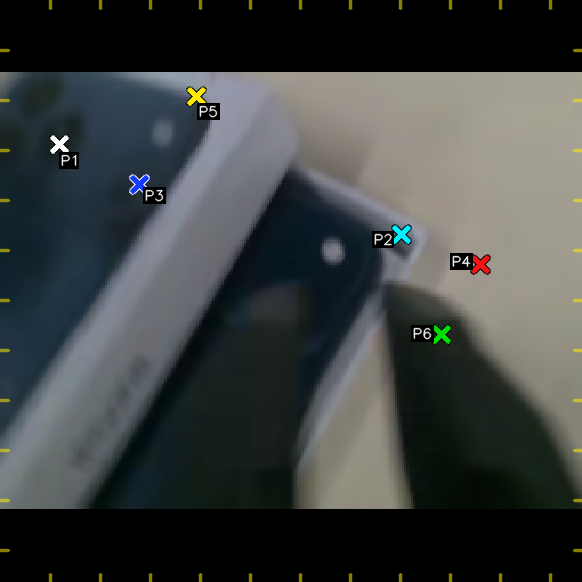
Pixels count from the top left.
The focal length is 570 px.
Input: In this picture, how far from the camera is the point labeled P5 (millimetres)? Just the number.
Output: 151
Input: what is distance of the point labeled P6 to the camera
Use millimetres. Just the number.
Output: 79
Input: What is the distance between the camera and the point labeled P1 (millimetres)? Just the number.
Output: 159
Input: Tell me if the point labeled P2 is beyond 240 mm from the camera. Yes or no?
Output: No.
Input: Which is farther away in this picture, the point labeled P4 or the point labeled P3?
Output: point labeled P4
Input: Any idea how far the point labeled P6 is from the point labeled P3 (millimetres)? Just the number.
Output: 97
